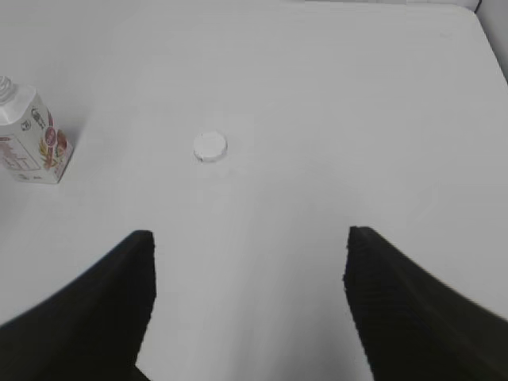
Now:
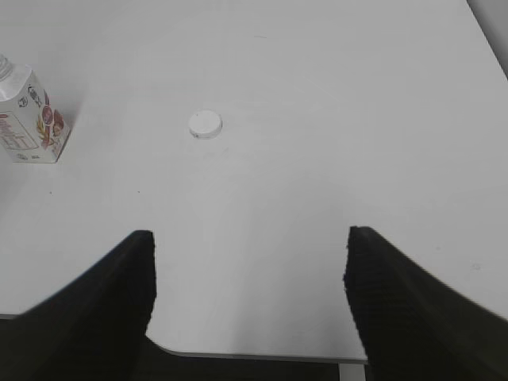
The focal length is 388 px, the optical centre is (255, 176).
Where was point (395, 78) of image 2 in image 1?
[404, 103]
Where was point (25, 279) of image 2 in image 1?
[24, 307]
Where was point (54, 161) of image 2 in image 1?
[56, 182]
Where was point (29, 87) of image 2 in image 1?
[33, 110]
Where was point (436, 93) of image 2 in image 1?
[445, 121]
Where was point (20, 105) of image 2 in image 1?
[23, 128]
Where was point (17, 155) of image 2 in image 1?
[19, 175]
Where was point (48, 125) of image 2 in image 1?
[50, 146]
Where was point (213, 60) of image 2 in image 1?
[220, 79]
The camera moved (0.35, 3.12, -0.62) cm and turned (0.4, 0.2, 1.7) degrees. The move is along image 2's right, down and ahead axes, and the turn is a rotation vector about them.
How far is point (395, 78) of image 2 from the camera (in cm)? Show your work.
In image 1: (404, 103)
Lens distortion: small
With the camera's turn undone = (404, 103) rotated by (-0.4, -0.2, -1.7) degrees = (400, 102)
Disparity in y = 102 - 78 = 24 px
Pixels from centre = 102 - 176 = -74 px
Depth = (focal length × move down - pixels from centre × move ahead) / disparity = (388 × 3.12 - (-74) × (-0.62)) / 24 = (1210.56 - 45.88) / 24 = 1164.68 / 24 = 48.5 cm
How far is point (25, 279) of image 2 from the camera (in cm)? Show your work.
In image 1: (24, 307)
Lens distortion: small
With the camera's turn undone = (24, 307) rotated by (-0.4, -0.2, -1.7) degrees = (26, 317)
Disparity in y = 317 - 279 = 38 px
Pixels from centre = 317 - 176 = 141 px
Depth = (focal length × move down - pixels from centre × move ahead) / disparity = (388 × 3.12 - 141 × (-0.62)) / 38 = (1210.56 - (-87.42)) / 38 = 1297.98 / 38 = 34.2 cm
